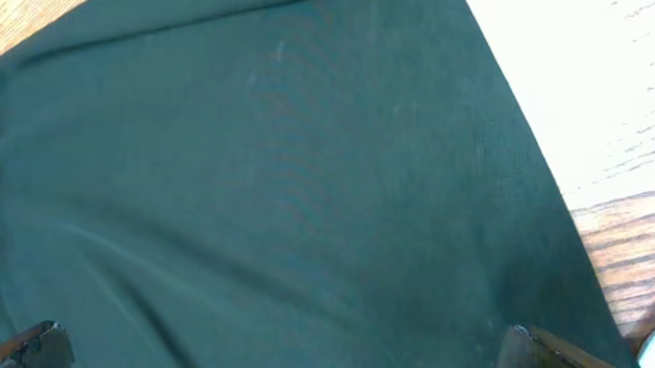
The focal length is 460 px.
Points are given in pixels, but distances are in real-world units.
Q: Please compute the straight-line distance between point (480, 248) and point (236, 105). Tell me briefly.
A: About 16.2 cm, straight-line.
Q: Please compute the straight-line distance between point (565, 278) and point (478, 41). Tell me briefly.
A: About 11.9 cm, straight-line.
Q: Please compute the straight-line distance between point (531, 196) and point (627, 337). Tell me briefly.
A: About 7.2 cm, straight-line.
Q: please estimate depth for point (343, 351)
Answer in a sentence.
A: Its depth is about 26.1 cm.
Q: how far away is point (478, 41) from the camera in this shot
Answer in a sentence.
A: I'd estimate 23.2 cm.
